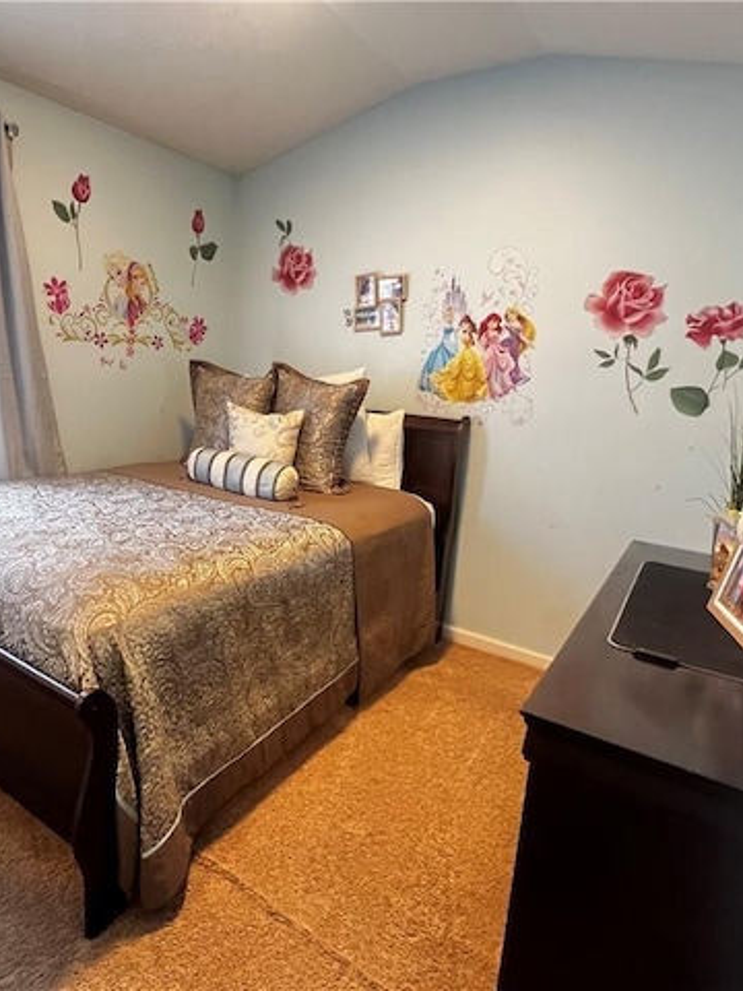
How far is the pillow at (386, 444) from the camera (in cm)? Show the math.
Edges: (386, 412), (386, 488)
Actual size ~ 33.8 cm
Size in pixels = 488 - 412 = 76 px
Focal length ~ 600 px
Distance from the camera = focal length * actual size / size in pixels = 600 * 33.8 / 76 = 266.8 cm
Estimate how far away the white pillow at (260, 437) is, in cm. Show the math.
Edges: (227, 421), (301, 430)
Actual size ~ 31.2 cm
Size in pixels = sqrt((301 - 227)**2 + (430 - 421)**2) = 75 px
Distance from the camera = focal length * actual size / size in pixels = 600 * 31.2 / 75 = 249.6 cm
